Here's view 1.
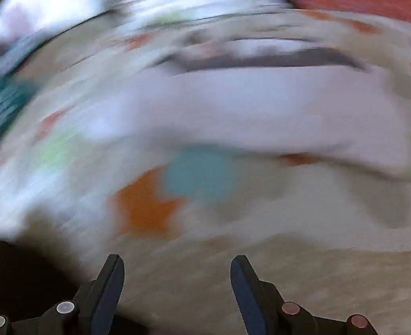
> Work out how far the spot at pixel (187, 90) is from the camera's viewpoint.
That's 34.2 cm.
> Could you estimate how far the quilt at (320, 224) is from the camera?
About 20.5 cm from the camera.
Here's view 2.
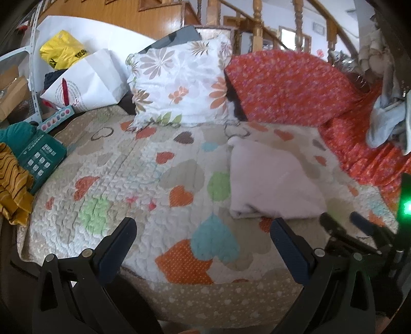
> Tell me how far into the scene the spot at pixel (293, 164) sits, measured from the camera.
Estimated at 36.5 cm.
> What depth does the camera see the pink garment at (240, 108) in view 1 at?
Close to 27.5 cm.
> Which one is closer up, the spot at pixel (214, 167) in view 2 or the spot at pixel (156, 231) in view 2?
The spot at pixel (156, 231) in view 2 is the nearer one.
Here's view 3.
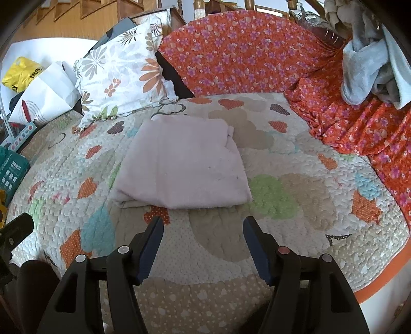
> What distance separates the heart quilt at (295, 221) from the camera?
About 20.4 cm from the camera.
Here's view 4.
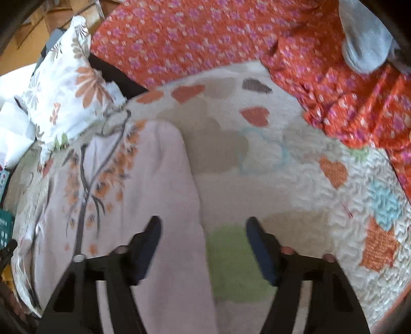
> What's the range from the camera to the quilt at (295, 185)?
I'd estimate 18.1 cm.
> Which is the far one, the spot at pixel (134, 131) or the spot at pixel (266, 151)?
That's the spot at pixel (134, 131).
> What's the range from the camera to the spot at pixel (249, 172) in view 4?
It's 20.8 cm away.
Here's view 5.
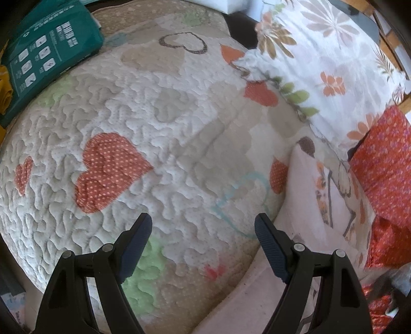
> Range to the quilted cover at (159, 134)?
Approximately 18.3 cm.
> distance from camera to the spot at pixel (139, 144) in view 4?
Depth: 27.4 cm.
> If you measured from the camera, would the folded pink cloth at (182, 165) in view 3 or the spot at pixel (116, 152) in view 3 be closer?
Going with the folded pink cloth at (182, 165) in view 3.
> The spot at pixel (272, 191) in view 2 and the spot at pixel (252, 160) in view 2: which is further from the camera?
That's the spot at pixel (252, 160) in view 2.
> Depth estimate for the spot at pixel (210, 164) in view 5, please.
Depth: 19.9 cm.
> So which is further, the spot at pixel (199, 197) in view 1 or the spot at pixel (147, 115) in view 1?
The spot at pixel (147, 115) in view 1, by depth.
